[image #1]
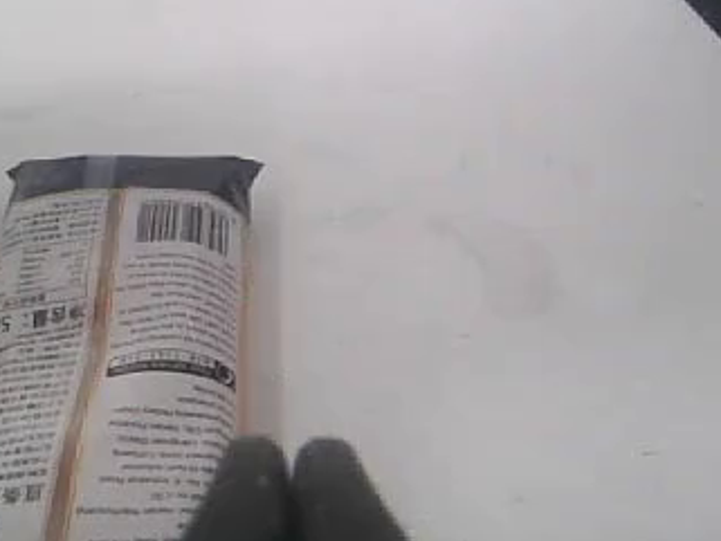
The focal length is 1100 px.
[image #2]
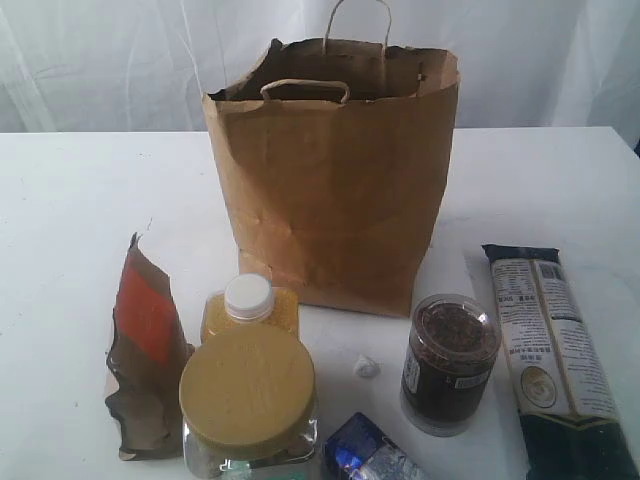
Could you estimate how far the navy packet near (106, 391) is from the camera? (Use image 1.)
~30.1 centimetres.
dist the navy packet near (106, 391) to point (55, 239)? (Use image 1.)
~6.9 centimetres.
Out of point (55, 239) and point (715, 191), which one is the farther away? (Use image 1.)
Point (715, 191).
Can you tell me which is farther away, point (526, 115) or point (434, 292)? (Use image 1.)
Point (526, 115).
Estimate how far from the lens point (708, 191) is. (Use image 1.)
~44.1 centimetres.
